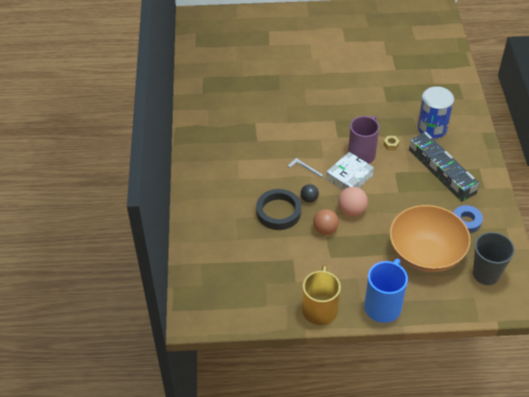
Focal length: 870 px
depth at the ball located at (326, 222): 1.9 metres.
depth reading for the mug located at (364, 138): 2.0 metres.
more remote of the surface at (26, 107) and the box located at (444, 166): The surface at (26, 107).
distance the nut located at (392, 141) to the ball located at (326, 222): 0.3 metres.
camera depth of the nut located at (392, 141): 2.1 metres.
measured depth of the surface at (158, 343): 1.7 metres.
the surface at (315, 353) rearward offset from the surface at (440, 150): 0.7 metres.
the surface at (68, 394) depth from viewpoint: 2.7 metres.
